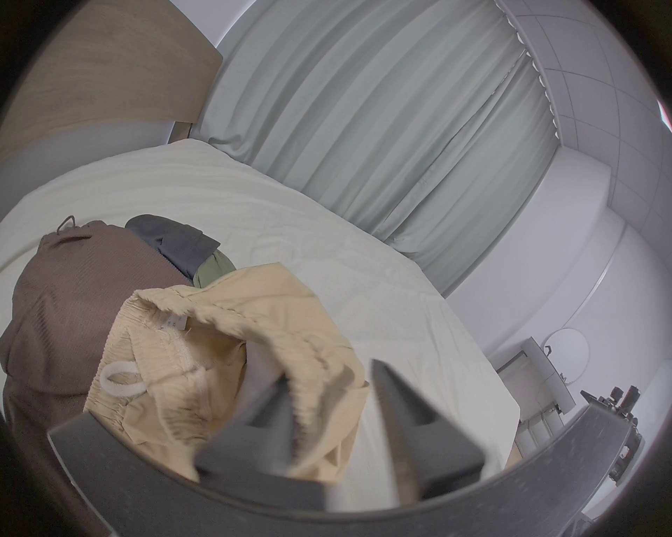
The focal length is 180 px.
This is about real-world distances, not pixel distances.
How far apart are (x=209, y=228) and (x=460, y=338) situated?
1088mm

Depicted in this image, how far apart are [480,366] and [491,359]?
140.7cm

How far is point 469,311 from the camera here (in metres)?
1.743

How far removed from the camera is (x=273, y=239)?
454 mm

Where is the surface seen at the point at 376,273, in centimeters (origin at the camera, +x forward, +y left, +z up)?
(73.6, -16.8, -1.7)

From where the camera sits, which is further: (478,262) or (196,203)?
(478,262)

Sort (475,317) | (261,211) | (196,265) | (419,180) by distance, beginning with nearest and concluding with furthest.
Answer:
(196,265) < (261,211) < (419,180) < (475,317)

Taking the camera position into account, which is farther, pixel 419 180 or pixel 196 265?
pixel 419 180

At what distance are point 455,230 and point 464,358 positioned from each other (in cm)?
125.9

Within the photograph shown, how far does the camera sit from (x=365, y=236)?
1.192 m

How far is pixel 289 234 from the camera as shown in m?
0.529

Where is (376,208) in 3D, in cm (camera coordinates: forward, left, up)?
(127.2, -29.6, 44.4)

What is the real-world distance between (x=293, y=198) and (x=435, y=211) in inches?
43.61

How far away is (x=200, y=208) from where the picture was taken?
350 mm

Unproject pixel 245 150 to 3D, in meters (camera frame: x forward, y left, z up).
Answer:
(0.843, 0.511, 0.670)

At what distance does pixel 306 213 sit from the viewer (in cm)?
79.6

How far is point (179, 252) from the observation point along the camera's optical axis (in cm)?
19.1

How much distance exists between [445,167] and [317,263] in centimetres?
123.0

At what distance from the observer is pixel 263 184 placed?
0.761m

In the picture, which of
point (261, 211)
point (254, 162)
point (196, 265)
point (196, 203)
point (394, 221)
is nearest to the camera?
point (196, 265)

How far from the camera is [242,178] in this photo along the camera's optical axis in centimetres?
65.4

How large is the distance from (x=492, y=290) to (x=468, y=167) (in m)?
1.319

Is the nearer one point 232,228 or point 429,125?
point 232,228
